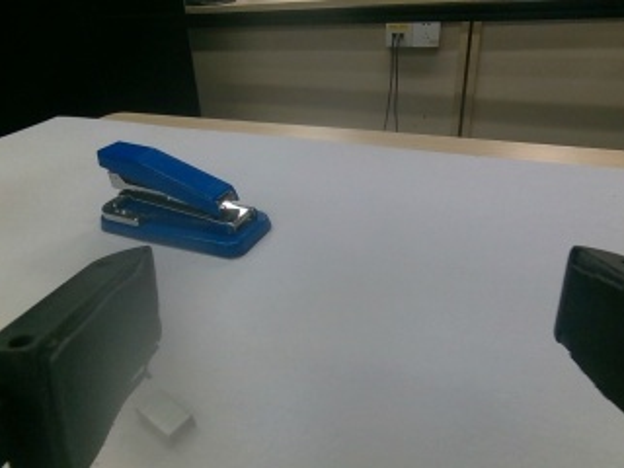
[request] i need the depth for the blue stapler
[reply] 11.9 in.
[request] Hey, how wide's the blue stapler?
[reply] 2.2 in.
